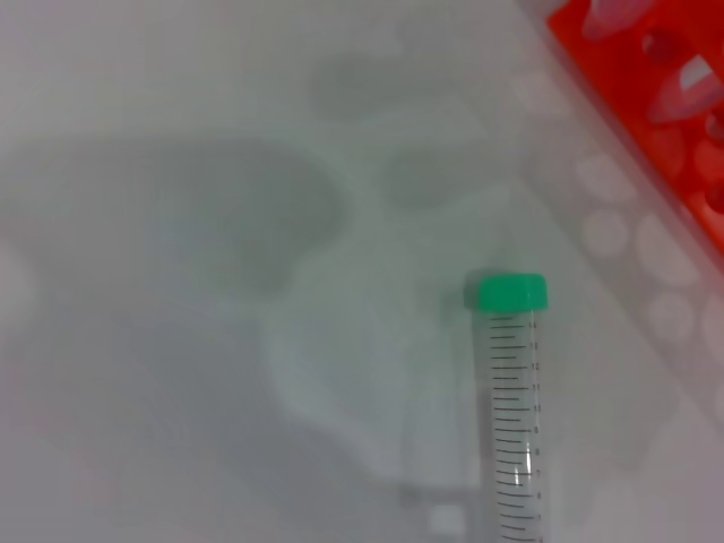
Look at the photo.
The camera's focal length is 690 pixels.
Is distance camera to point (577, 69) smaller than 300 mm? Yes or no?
yes

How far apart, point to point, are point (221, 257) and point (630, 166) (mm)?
roughly 145 mm

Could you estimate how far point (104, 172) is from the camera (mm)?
roughly 215 mm

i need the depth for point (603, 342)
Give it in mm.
roughly 235 mm

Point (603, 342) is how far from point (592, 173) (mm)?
roughly 59 mm

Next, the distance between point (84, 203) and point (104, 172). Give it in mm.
roughly 11 mm

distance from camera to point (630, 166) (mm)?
roughly 245 mm

